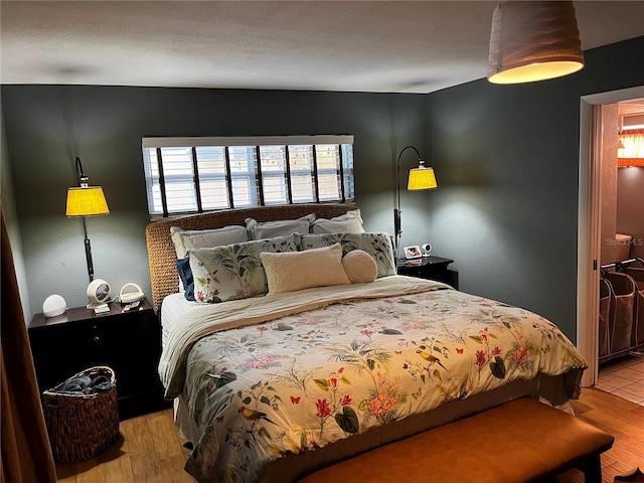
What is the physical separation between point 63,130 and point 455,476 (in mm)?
3334

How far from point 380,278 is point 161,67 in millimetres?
2100

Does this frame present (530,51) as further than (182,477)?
No

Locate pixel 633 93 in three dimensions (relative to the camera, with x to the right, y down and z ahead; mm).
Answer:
(1934, -922, 2895)

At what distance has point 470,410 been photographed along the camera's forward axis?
7.27 feet

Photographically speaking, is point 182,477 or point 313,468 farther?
point 182,477

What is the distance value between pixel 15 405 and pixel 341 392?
112cm

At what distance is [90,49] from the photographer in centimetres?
249

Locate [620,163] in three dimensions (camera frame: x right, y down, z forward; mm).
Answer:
(3206, -838, 5008)

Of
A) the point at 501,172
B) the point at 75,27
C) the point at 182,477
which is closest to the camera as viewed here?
the point at 75,27

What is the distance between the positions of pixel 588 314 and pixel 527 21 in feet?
8.43

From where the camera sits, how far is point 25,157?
329 cm

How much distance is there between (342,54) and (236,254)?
1.49m

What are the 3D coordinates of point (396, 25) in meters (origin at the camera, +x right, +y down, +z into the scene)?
(0.38, -1.09, 2.36)

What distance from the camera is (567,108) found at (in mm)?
3314

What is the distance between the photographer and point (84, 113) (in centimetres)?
342

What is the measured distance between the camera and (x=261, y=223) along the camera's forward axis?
3898mm

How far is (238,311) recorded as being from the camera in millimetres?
2789

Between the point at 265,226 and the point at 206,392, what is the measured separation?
1820 millimetres

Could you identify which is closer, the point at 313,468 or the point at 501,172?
the point at 313,468

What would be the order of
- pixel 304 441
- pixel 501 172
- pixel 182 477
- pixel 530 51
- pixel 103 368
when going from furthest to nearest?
1. pixel 501 172
2. pixel 103 368
3. pixel 182 477
4. pixel 304 441
5. pixel 530 51

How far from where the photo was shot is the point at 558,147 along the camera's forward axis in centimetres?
341

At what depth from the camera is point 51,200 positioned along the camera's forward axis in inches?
133
